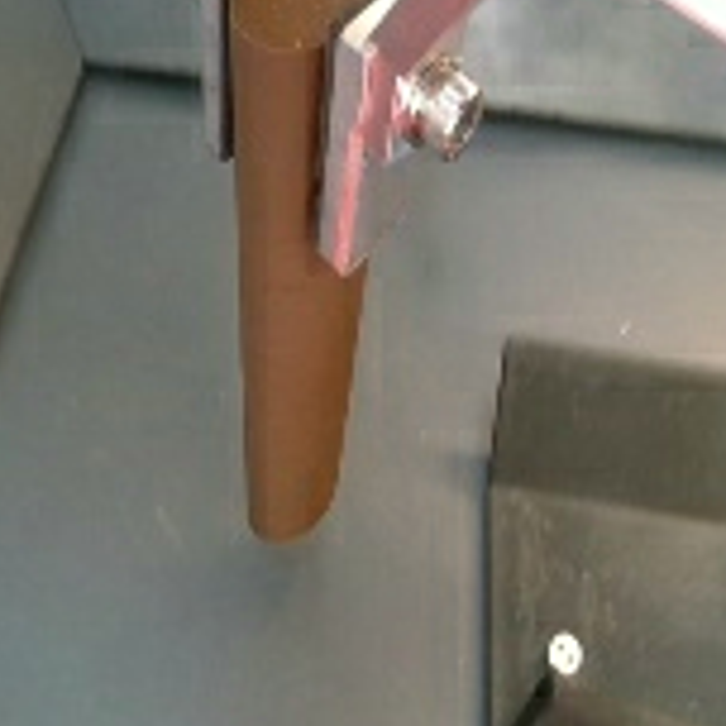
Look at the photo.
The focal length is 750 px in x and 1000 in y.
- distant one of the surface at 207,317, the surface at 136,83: The surface at 136,83
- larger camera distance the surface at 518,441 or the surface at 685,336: The surface at 685,336
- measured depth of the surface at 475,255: 13.2 inches
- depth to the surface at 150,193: 13.4 inches
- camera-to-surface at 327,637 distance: 10.2 inches
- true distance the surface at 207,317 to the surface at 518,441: 5.1 inches
